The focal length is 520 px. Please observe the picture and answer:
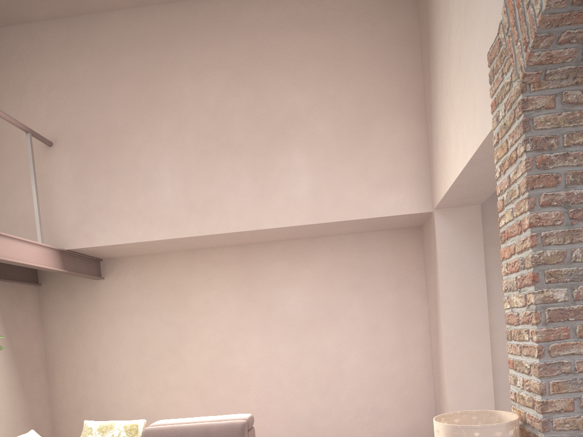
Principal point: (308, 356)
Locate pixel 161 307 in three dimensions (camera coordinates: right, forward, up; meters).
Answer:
(-1.53, 5.35, 0.51)

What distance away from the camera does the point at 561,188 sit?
6.96 feet

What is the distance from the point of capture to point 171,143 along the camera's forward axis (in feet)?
15.0

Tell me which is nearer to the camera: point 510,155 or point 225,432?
point 510,155

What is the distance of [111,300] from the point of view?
17.7ft

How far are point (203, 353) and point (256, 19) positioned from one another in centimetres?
307

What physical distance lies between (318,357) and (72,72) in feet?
11.2

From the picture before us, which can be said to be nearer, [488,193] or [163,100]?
[488,193]

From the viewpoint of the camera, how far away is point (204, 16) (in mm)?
4479

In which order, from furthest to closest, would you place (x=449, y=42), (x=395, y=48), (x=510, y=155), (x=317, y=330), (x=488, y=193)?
1. (x=317, y=330)
2. (x=395, y=48)
3. (x=488, y=193)
4. (x=449, y=42)
5. (x=510, y=155)

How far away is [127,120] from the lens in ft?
15.0

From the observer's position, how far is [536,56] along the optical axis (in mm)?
1998

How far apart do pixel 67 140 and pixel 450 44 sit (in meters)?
3.35

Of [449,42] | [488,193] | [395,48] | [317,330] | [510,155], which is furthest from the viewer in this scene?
[317,330]

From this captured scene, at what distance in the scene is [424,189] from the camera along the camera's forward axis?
4416 mm

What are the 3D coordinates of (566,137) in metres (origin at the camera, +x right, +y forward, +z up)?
(1.05, 2.10, 0.89)

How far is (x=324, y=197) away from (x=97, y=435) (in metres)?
2.69

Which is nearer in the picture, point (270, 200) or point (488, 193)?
point (488, 193)

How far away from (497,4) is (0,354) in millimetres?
4723

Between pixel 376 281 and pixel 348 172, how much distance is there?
1.15m

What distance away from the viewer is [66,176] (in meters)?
4.65

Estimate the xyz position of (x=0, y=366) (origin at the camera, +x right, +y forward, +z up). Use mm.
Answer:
(-2853, 4770, -96)

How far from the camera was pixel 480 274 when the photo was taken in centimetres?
434
